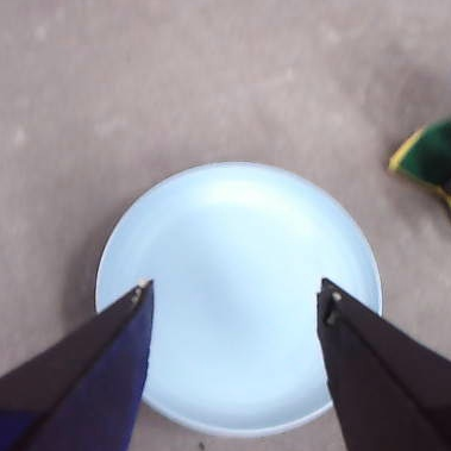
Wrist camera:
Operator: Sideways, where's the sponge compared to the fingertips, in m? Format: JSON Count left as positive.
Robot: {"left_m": -0.157}
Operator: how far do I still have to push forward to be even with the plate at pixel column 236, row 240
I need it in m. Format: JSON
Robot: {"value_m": 0.268}
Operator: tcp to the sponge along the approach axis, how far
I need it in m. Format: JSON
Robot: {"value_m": 0.314}
